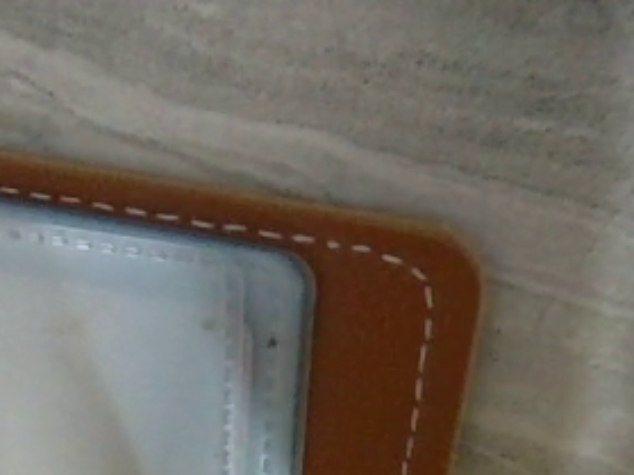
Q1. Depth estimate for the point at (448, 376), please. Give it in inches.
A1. About 2.9 in.

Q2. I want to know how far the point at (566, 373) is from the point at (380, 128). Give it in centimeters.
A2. About 2.6 cm apart.

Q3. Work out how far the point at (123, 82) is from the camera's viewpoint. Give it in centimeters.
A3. 7.7 cm from the camera.

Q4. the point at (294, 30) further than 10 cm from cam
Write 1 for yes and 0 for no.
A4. 0

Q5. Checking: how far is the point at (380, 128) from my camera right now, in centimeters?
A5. Somewhere near 7.3 cm.

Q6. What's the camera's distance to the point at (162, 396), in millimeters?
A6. Around 77 mm.

